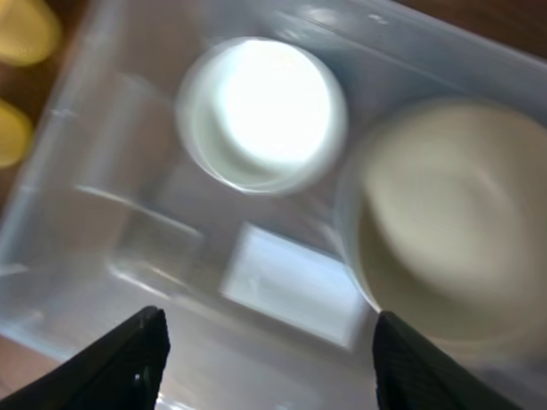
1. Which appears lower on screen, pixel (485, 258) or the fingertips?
The fingertips
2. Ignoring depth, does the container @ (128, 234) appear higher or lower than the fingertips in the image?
Higher
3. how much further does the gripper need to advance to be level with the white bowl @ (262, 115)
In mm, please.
252 millimeters
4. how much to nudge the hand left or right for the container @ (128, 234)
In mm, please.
133 millimeters left
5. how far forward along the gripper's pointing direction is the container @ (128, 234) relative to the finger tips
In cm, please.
23.7 centimeters
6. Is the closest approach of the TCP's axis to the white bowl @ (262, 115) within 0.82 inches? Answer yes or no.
Yes
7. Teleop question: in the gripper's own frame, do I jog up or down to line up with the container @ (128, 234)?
Down
